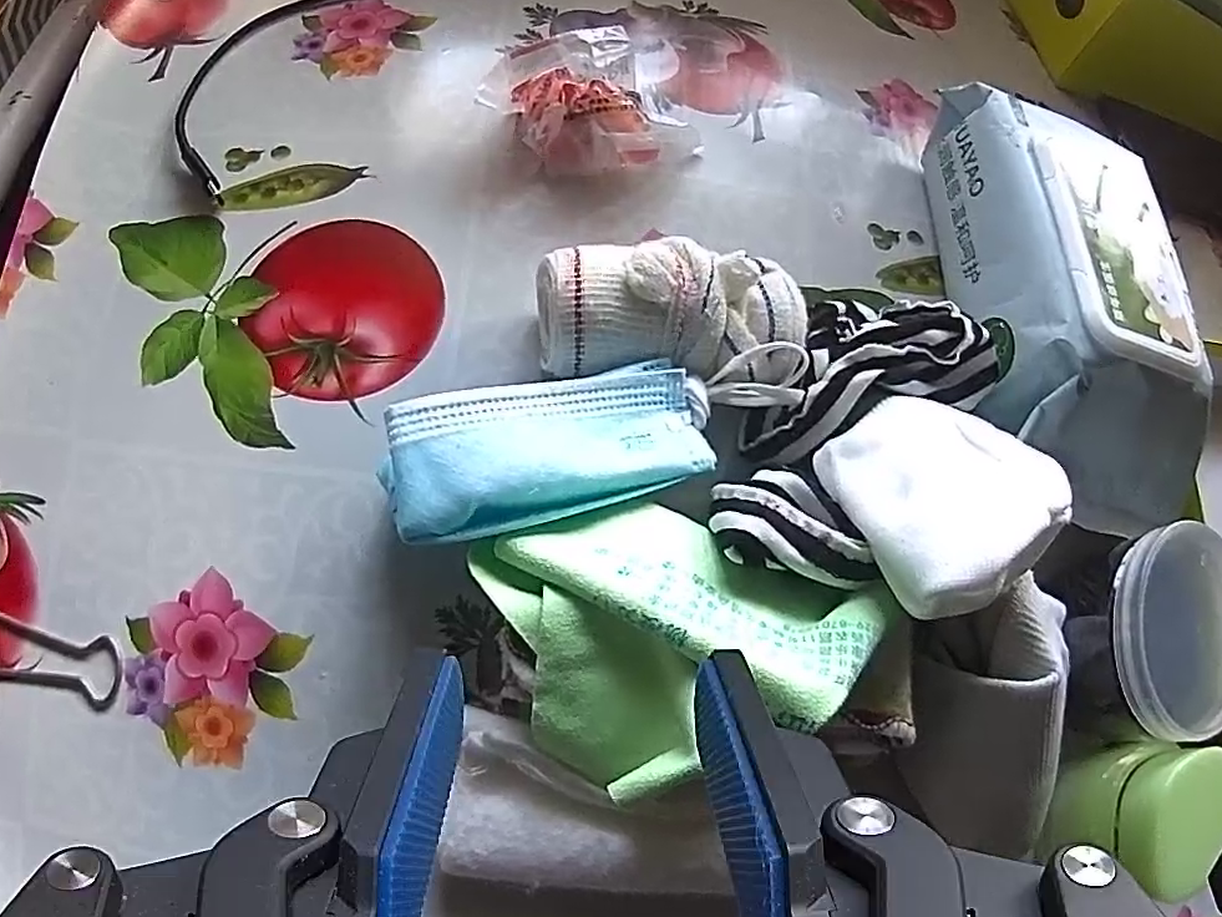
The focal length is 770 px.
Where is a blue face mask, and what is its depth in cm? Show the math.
Pixel: (476, 465)
Edge pixels: (535, 384), (556, 518)
Apparent size = √((556 − 535)² + (518 − 384)²) = 136 px
Actual size ≈ 3.4 cm
Depth = focal length × actual size / apparent size = 770 × 3.4 / 136 = 19.2 cm
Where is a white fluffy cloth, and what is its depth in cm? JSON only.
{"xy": [953, 503], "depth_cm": 16.9}
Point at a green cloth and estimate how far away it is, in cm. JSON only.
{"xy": [622, 599], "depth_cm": 17.0}
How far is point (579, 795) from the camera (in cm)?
18.0
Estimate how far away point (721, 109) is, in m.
0.284
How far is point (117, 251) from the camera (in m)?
0.234
